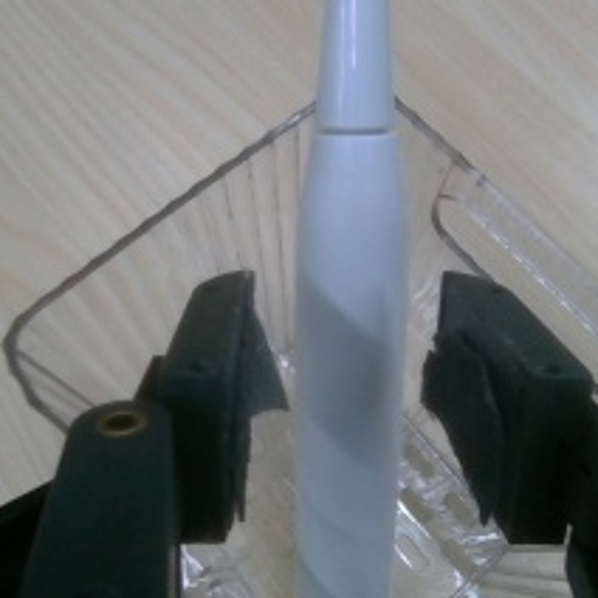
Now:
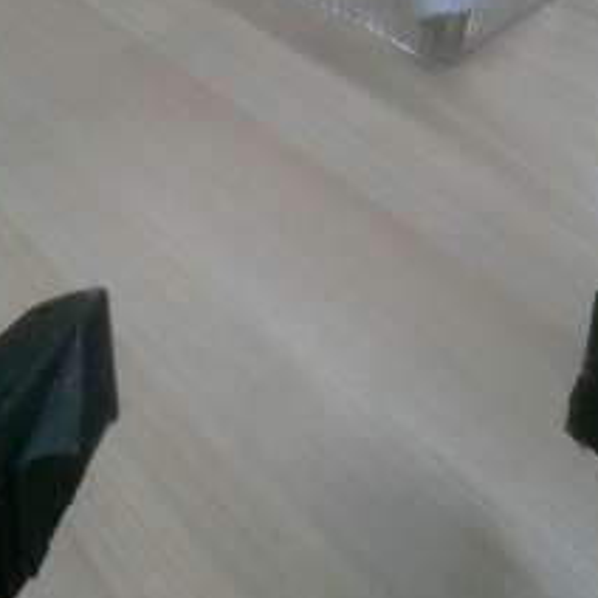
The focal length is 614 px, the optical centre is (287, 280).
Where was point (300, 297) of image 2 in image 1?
out of view
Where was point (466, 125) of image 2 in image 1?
out of view
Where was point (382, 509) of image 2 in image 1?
out of view
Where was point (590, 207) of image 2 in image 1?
out of view
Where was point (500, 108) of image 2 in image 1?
out of view
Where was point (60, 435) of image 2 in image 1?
on the gripper
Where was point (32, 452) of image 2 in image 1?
on the gripper
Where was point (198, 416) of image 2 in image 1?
out of view
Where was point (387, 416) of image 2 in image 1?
out of view
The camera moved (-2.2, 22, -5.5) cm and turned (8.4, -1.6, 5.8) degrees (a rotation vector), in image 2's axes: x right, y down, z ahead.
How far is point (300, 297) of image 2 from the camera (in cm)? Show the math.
Same point in image 1: out of view, so can't triangulate
Estimated depth ≈ 16.7 cm
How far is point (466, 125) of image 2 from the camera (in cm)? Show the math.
Same point in image 1: out of view, so can't triangulate
Estimated depth ≈ 19.8 cm
